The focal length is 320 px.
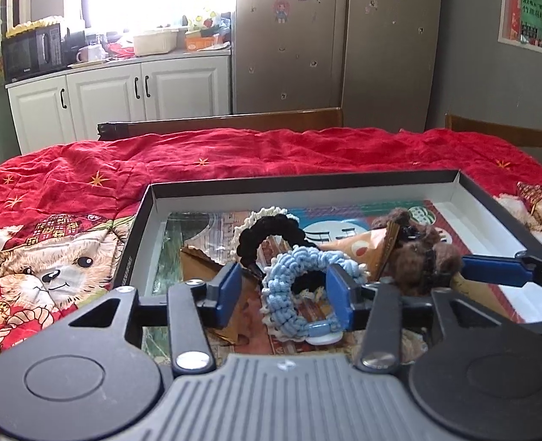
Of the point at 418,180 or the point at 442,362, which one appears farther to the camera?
the point at 418,180

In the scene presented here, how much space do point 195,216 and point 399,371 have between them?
243 millimetres

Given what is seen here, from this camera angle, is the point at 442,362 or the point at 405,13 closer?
the point at 442,362

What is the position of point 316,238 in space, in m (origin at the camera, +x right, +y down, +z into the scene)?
(0.037, 0.015, 0.263)

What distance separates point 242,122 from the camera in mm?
568

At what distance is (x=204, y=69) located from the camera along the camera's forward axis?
1.43 m

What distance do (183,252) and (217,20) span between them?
1.71 meters

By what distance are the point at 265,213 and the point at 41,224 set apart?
245 millimetres

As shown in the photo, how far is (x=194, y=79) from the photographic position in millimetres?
1453

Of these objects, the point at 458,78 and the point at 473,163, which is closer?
the point at 473,163

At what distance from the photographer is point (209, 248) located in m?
0.25

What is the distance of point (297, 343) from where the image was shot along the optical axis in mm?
182

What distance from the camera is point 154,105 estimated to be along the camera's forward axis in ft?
4.91

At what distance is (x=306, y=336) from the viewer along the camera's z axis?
176 millimetres

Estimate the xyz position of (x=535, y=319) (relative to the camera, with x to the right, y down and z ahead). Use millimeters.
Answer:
(199, 82, 171)

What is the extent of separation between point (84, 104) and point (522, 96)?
2.03m

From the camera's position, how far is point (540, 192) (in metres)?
0.33

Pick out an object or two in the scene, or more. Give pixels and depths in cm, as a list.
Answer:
- black scrunchie (268, 234): 22.1 cm
- red blanket (247, 159): 38.6 cm
- light blue scrunchie (303, 283): 19.7 cm
